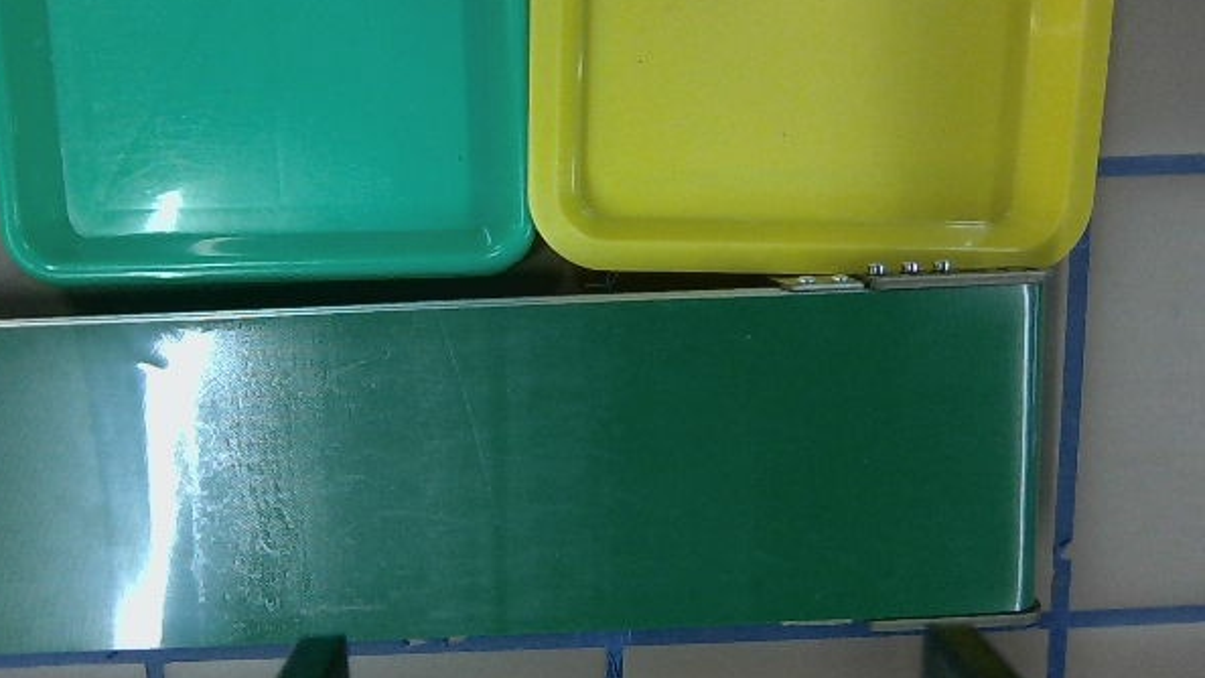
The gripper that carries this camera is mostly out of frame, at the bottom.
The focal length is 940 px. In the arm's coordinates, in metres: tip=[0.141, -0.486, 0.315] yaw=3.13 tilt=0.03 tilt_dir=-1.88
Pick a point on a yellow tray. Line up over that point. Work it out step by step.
Yellow tray: at (820, 37)
Spot straight below the gripper: (585, 395)
Gap right in the image ~ 0.118 m
Gap up in the image ~ 0.161 m
Image right, in the arm's axes = (cos(yaw), sin(yaw)) = (cos(3.13), sin(3.13)) = (-1.000, 0.012)
Image up, in the arm's axes = (-sin(yaw), cos(yaw)) = (-0.012, -1.000)
Move = gap right * image right + gap up * image up = 0.118 * (-1.000, 0.012) + 0.161 * (-0.012, -1.000) = (-0.120, -0.160) m
New position = tip + move = (0.141, -0.486) + (-0.120, -0.160) = (0.021, -0.646) m
Distance to move = sqrt((-0.120)**2 + (-0.160)**2) = 0.200 m
Lined up already (within 0.02 m)? 0.200 >= 0.02, so no
